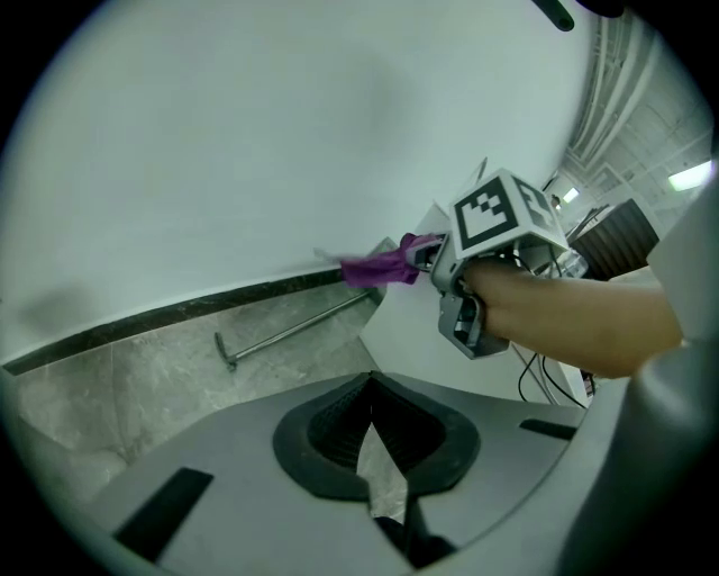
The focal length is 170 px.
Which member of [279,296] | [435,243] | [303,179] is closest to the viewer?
[435,243]

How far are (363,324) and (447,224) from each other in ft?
1.641

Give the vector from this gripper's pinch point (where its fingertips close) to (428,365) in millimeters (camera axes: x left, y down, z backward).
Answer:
(-162, 149, -308)

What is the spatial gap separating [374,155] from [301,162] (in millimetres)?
201

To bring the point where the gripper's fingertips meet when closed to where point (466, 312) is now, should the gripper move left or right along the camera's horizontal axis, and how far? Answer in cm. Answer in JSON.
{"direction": "right", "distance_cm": 10.2}

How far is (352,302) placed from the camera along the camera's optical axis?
2.376 feet

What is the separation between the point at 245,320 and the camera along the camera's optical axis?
487mm

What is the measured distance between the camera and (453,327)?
17.5 cm

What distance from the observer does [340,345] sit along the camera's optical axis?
58.0 cm

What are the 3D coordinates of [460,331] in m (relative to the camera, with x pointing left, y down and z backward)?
(-0.107, 0.047, -0.174)

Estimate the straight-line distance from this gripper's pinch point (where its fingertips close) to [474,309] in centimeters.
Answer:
12.2

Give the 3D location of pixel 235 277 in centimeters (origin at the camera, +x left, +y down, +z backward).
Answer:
(37.6, -3.6, -42.3)

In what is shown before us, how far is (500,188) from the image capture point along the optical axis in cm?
10.4

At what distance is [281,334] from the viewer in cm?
50.4

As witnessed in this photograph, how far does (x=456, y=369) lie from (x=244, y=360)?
576 mm

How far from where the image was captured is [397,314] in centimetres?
45.5

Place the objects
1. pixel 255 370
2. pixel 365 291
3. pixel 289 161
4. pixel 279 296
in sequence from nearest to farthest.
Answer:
1. pixel 289 161
2. pixel 255 370
3. pixel 279 296
4. pixel 365 291

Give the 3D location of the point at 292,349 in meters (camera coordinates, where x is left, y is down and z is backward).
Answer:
(0.230, 0.190, -0.501)

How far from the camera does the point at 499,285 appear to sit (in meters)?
0.127

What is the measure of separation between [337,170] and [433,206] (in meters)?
0.251

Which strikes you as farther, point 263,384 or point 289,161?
point 263,384

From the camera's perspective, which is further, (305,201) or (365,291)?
(365,291)

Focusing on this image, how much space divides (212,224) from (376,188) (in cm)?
45.6

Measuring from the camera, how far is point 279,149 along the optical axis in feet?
0.842

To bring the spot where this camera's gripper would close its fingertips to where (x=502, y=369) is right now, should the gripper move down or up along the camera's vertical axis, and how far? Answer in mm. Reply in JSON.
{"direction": "down", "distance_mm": 111}

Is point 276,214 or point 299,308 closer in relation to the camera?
point 276,214

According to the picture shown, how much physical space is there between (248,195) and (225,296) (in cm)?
31.8
